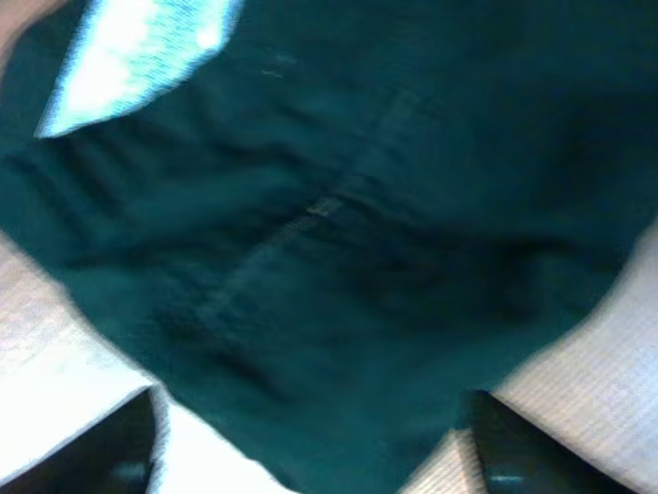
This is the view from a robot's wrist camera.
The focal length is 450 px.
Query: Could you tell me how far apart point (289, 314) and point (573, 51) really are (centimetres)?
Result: 18.6 cm
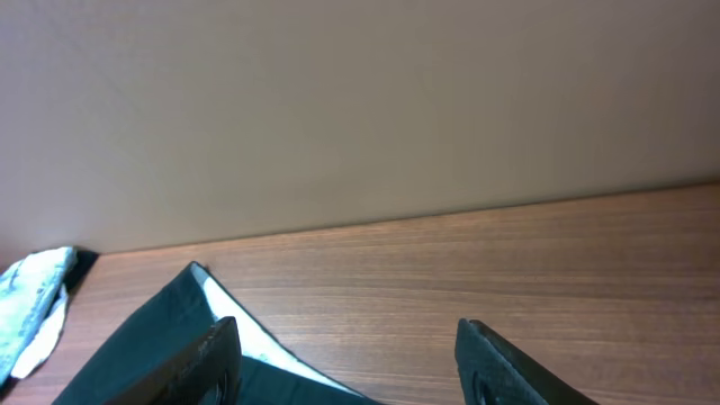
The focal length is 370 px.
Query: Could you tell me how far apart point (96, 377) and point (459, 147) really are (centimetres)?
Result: 61.1 cm
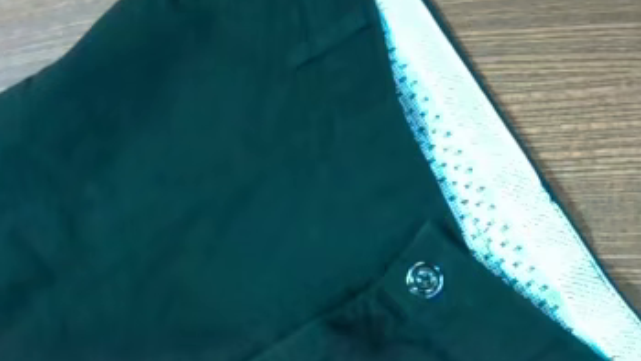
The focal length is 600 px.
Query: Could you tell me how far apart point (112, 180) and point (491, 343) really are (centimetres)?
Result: 20.4 cm
